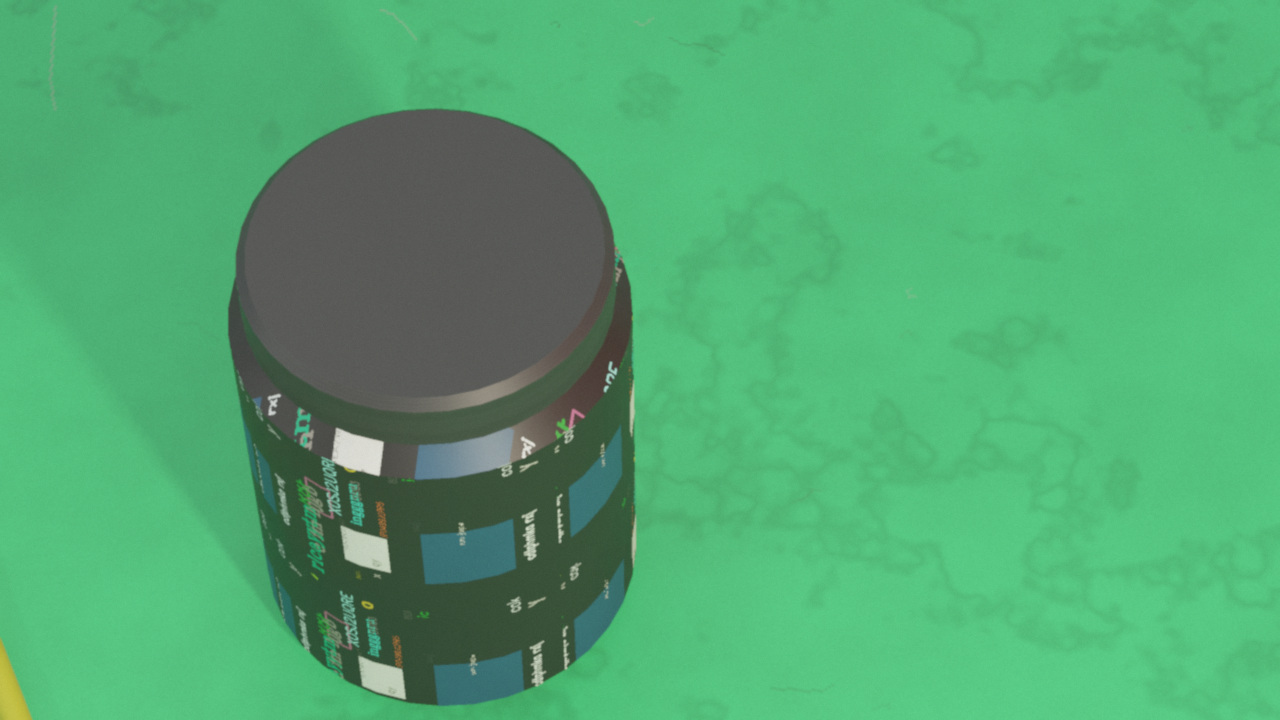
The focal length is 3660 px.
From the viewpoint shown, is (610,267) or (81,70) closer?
(610,267)

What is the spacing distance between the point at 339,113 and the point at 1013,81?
0.16 metres

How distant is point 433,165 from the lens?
725 millimetres

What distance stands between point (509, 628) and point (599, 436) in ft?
0.18

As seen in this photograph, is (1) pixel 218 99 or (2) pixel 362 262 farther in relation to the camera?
(1) pixel 218 99

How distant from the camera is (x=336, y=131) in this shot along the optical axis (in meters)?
0.73

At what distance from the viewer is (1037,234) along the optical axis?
856mm

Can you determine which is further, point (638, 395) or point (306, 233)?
point (638, 395)

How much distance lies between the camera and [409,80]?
0.88 m

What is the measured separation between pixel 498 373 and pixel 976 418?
16.6 cm

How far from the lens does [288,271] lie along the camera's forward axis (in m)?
0.71

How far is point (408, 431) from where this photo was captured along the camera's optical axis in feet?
2.29

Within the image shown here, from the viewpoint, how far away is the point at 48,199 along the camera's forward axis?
86.4cm

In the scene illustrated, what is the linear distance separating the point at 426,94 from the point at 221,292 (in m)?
0.07

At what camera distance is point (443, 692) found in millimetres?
772

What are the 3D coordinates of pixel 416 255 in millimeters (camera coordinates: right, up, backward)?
(-43, 20, -712)

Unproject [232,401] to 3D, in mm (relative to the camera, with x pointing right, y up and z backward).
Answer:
(-92, -9, -830)
